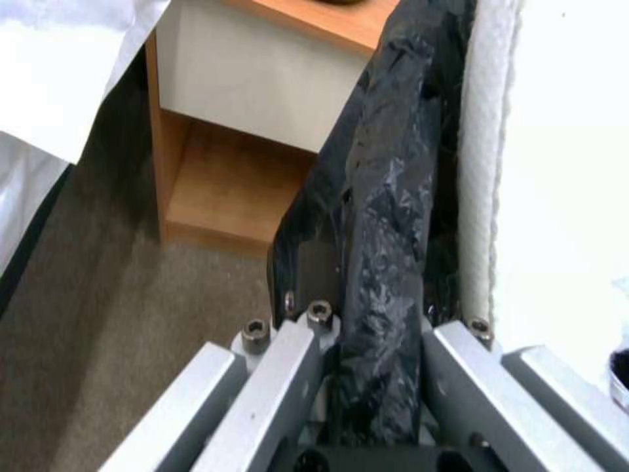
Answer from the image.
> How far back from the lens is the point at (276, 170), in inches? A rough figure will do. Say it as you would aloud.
thirty inches
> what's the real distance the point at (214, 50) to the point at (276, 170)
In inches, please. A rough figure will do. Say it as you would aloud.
fourteen inches
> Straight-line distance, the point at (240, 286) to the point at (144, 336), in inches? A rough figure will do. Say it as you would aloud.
eight inches
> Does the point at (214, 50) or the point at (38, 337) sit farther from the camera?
the point at (38, 337)
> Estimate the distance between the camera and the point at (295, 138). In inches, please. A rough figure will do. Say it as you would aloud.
nineteen inches
